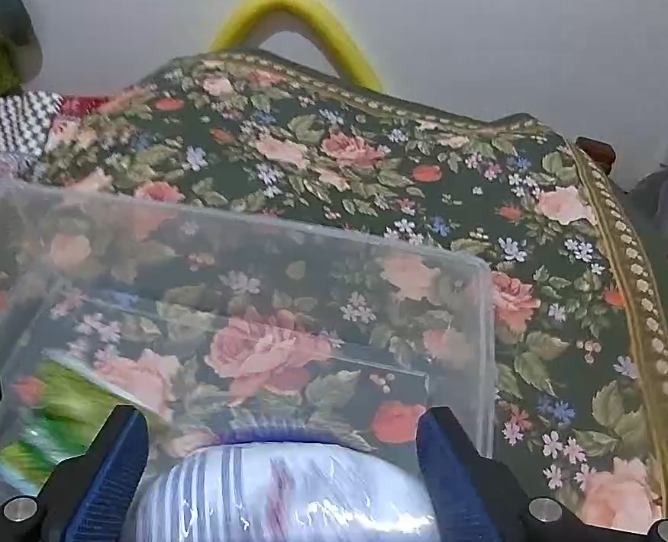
Distance from camera: which is greater, the point at (179, 72) or the point at (325, 59)? -> point at (325, 59)
Estimate how far from the lens the point at (82, 369) is. Give it in centimeters. Leave out the unit. -> 22.2
Along the viewing direction, how far away is the point at (531, 92) in centimeters? Leave out the unit. -> 122.1
What distance is the point at (252, 254) from the camera at in centimeters? Leave out the unit. -> 21.9
